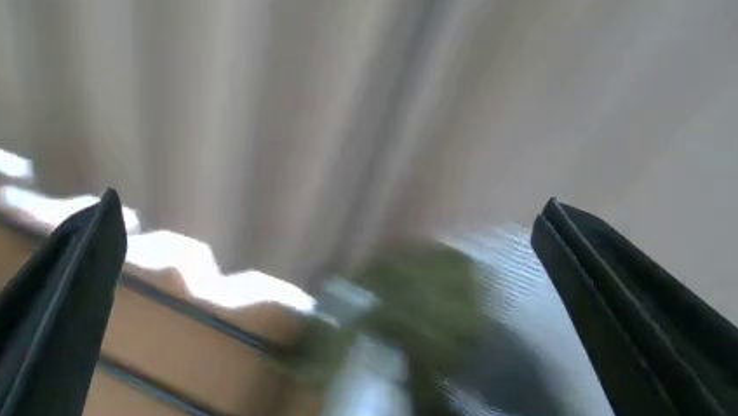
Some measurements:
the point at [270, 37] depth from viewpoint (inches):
30
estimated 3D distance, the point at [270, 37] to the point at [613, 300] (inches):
27
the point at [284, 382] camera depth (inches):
37
